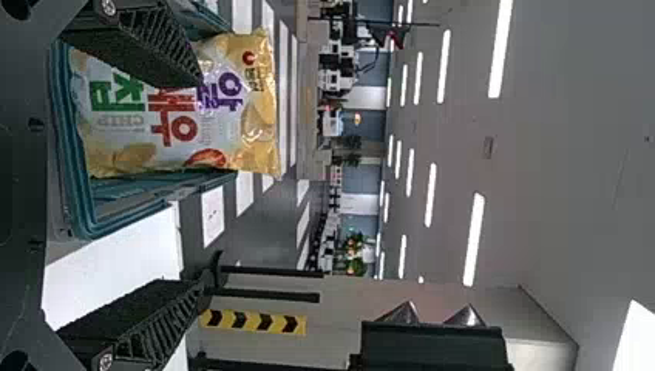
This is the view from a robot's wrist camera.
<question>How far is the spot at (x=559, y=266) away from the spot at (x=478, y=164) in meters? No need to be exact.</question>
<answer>1.9 m.</answer>
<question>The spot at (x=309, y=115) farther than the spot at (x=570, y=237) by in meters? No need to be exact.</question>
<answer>4.7 m.</answer>
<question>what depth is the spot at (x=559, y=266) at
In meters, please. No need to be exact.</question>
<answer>2.5 m.</answer>
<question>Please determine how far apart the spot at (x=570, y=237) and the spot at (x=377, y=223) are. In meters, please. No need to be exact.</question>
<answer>9.6 m.</answer>
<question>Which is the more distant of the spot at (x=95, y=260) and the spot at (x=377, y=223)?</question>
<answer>The spot at (x=377, y=223).</answer>
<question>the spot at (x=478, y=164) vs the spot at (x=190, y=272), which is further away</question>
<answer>The spot at (x=478, y=164).</answer>
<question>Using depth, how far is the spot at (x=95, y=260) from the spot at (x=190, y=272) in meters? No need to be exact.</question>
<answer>2.1 m.</answer>
